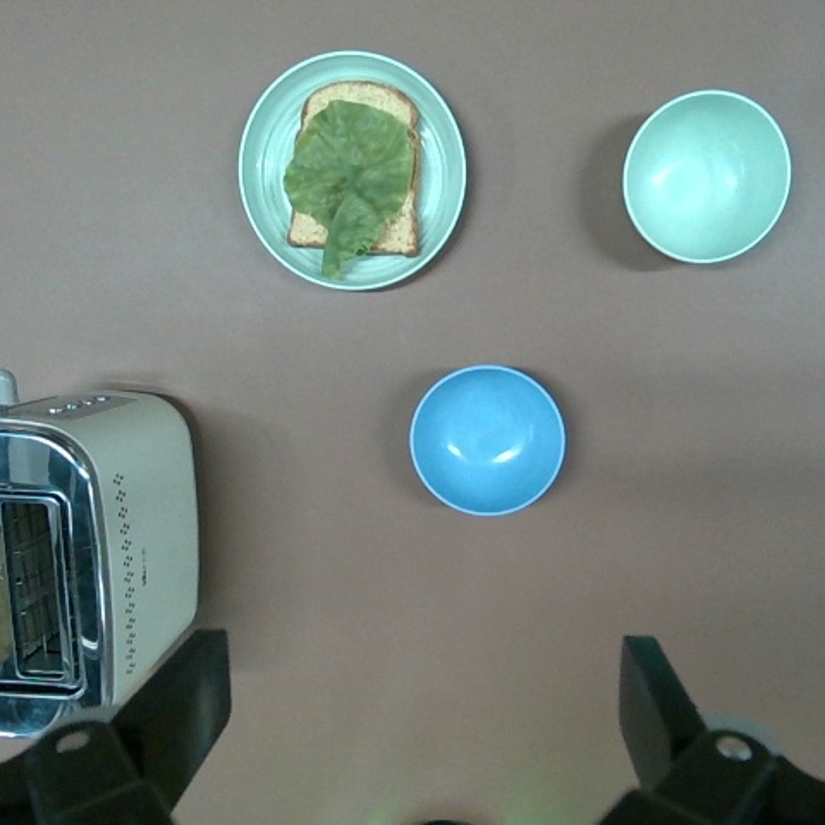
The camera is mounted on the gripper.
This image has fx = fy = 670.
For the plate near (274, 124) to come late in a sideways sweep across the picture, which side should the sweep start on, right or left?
Right.
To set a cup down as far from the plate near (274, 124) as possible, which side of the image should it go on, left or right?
Right.
